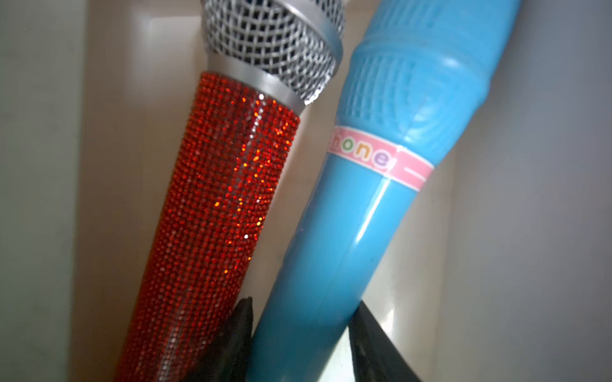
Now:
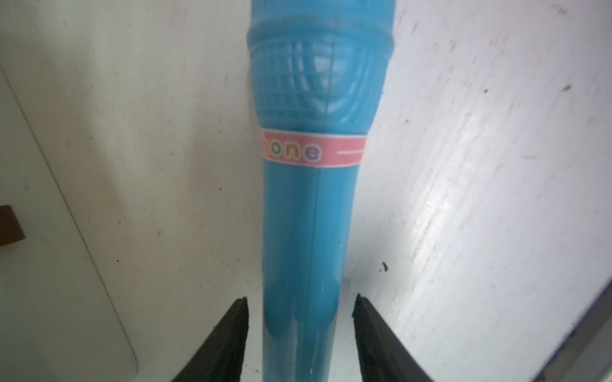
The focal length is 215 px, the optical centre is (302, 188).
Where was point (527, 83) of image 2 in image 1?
out of view
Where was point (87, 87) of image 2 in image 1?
hidden
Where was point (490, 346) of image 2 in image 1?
out of view
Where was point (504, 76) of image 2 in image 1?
out of view
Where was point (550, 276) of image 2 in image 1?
out of view
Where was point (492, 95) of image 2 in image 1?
out of view
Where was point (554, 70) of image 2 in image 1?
out of view
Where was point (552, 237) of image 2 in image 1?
out of view
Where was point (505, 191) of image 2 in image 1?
out of view
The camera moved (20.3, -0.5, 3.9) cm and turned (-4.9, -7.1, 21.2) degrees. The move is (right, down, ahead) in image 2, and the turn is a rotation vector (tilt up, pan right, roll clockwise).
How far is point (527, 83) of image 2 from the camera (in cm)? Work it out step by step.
In image 1: out of view, so can't triangulate
Depth by eye ≈ 7.5 cm
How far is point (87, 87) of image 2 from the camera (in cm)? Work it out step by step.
In image 1: hidden, so can't triangulate
Depth by eye ≈ 12.4 cm
